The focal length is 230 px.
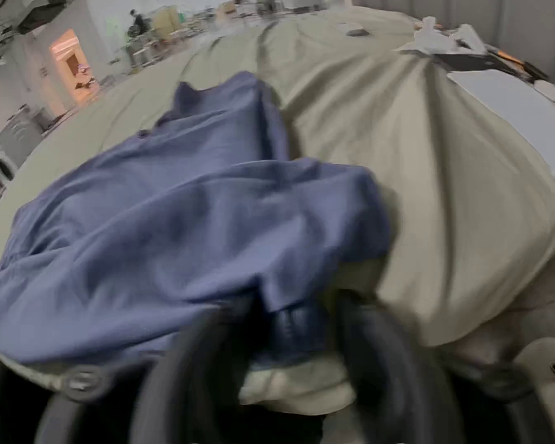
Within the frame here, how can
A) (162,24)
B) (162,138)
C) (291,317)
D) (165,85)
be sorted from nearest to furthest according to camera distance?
(291,317) < (162,138) < (165,85) < (162,24)

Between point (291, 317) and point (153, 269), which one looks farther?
point (153, 269)

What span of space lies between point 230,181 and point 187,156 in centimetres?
8.7

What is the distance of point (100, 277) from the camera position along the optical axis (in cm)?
12.9

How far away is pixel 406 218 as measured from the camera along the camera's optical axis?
5.00 inches

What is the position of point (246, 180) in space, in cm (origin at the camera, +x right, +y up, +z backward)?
(-1.9, 2.5, -13.8)

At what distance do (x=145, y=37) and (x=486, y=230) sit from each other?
260.32 inches

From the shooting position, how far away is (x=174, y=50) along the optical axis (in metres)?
3.92

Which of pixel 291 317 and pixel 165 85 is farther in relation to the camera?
pixel 165 85

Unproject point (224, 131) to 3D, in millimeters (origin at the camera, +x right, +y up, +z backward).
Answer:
(-49, 80, -196)

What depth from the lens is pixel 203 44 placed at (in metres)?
0.70

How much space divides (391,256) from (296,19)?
35.92 inches

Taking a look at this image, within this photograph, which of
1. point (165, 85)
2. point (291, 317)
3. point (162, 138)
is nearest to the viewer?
point (291, 317)

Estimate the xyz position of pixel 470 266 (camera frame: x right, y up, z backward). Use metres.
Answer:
(0.109, -0.029, -0.102)

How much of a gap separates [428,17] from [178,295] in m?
0.61

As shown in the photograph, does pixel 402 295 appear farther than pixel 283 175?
No

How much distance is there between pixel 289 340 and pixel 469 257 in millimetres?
110

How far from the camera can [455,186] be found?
131 mm

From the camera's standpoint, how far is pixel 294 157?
18.2cm

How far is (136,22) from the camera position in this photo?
12.382ft

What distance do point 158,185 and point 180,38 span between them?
7.00 metres

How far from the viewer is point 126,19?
374.1cm

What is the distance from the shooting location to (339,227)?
0.349 feet
